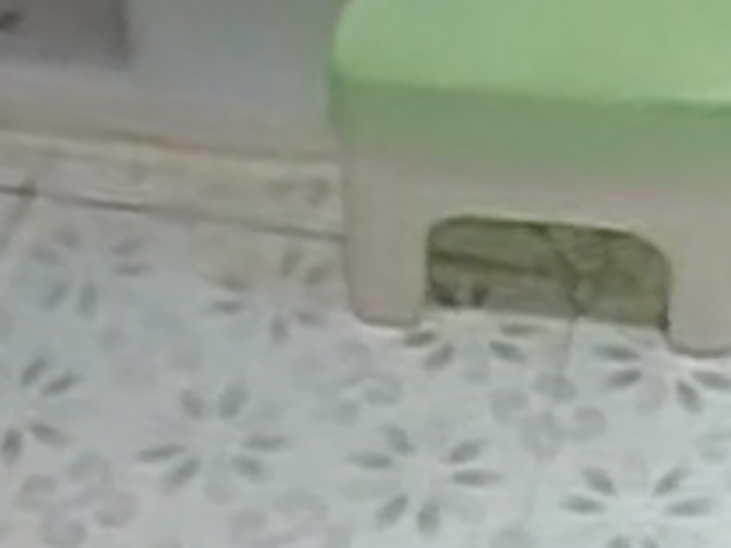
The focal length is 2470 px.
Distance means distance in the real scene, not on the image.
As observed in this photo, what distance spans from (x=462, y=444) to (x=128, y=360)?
206 mm

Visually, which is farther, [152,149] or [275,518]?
[152,149]

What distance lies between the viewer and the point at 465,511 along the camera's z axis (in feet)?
3.88

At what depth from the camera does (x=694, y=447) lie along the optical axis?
1196mm

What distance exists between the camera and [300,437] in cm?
122.9

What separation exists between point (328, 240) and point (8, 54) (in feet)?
0.90

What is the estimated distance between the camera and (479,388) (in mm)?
1232

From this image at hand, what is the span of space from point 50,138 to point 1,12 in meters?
0.10

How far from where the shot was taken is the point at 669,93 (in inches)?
44.32

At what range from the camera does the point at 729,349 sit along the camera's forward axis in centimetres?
122.3

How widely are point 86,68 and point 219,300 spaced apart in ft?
0.67

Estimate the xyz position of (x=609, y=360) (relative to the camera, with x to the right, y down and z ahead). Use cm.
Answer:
(12.2, 4.3, 123.6)

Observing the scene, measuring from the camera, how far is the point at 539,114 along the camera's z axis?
3.732ft

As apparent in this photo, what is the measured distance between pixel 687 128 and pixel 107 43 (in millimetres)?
448

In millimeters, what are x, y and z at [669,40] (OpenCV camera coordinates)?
(141, -108, 1140)

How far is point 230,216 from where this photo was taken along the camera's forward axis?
1.36m

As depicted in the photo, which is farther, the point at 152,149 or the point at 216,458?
the point at 152,149

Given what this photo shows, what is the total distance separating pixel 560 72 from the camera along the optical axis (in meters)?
1.14

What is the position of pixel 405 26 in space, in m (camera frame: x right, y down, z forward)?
(0.020, -0.120, 1.194)

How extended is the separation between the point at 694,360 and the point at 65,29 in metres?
0.45
